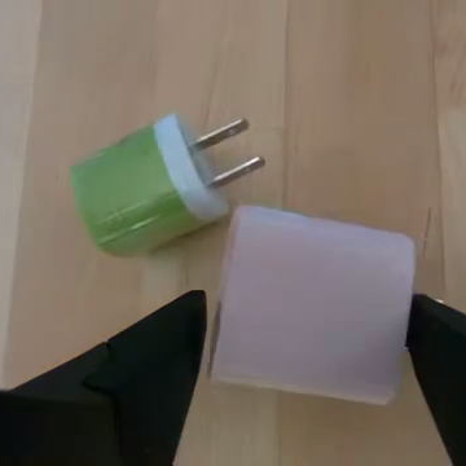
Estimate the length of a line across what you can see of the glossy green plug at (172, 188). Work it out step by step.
Physical size ≈ 3.0 cm
Opposite edges: (145, 128), (191, 230)
Size in the image = √((191 - 145)² + (230 - 128)²) = 112 px
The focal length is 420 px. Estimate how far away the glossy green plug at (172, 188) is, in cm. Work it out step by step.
Distance from the camera = focal length · physical size / size in the image = 420 · 3.0 / 112 = 11.2 cm
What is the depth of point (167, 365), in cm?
7.7
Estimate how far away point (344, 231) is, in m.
0.099
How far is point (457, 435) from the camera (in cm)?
8.1
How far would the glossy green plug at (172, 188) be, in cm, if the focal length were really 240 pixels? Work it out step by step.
Distance from the camera = focal length · physical size / size in the image = 240 · 3.0 / 112 = 6.4 cm
